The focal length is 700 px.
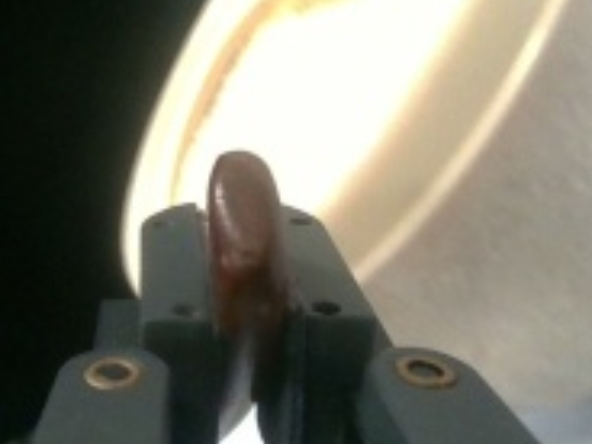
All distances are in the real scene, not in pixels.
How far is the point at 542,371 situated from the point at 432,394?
16.2cm

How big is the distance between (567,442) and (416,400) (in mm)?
216

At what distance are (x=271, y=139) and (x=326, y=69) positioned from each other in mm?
31

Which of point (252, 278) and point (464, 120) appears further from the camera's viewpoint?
point (464, 120)

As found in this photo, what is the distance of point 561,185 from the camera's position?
18.2cm

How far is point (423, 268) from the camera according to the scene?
18.5 cm

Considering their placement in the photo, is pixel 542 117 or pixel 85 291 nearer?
pixel 542 117

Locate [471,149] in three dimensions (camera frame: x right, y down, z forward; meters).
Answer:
(0.036, -0.015, 0.158)

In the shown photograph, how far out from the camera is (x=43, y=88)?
4.077 feet

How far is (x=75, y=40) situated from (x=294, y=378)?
1.32 m

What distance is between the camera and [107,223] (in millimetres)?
1301

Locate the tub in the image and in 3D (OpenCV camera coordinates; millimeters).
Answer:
[513, 159], at (49, -15, 174)

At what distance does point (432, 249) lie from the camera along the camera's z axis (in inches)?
7.13

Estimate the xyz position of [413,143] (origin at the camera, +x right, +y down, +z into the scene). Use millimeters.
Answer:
(24, -17, 158)

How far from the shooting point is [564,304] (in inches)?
7.90

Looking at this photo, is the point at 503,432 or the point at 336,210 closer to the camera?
the point at 503,432

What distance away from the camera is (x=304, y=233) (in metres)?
0.10

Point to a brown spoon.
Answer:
(233, 230)

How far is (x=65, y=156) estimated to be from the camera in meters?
1.26
